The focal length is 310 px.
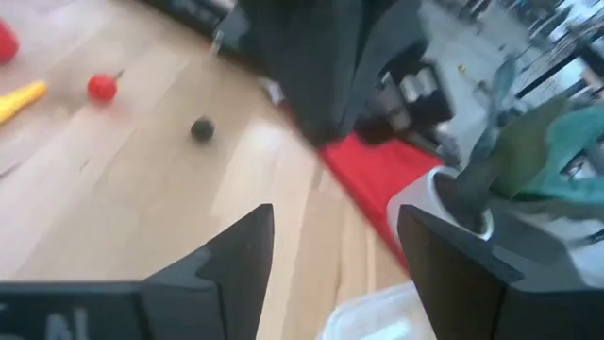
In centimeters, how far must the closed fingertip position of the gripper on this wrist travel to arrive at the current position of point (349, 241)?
24.6

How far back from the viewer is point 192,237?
10.34 inches

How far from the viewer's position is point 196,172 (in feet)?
0.981

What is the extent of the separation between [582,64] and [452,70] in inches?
46.15

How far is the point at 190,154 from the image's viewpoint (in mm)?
307

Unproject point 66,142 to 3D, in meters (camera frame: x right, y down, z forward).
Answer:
(-0.199, -0.021, 0.256)

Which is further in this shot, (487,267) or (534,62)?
(534,62)

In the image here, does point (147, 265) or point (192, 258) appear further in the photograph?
point (147, 265)

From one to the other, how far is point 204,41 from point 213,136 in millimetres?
166

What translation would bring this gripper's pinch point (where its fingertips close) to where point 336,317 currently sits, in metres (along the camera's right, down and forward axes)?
(0.014, 0.086, 0.101)

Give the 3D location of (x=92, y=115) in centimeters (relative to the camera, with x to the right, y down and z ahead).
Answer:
(-19.3, -4.7, 28.0)

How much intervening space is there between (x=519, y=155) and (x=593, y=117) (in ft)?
0.437

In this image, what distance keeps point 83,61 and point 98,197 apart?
0.158m

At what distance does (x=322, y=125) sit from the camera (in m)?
0.093

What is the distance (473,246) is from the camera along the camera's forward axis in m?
0.071

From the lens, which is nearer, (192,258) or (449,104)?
(192,258)

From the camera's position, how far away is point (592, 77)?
2882 mm

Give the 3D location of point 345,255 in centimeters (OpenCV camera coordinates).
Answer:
(4.8, 9.6, 32.9)

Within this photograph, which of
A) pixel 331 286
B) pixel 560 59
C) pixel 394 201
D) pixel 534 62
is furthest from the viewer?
pixel 534 62

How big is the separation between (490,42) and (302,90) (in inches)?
217.56

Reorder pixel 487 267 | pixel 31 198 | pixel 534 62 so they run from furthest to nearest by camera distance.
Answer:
pixel 534 62, pixel 31 198, pixel 487 267

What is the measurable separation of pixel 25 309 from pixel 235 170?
0.951 feet

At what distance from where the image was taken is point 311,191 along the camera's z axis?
1.171ft

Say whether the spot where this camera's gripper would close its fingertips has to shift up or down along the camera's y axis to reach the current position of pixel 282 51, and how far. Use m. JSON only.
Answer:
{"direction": "up", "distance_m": 0.061}

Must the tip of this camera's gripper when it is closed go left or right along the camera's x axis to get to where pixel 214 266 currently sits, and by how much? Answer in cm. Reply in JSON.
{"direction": "left", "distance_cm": 2.8}

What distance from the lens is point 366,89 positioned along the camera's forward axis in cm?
10.3

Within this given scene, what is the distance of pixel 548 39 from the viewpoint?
165.21 inches
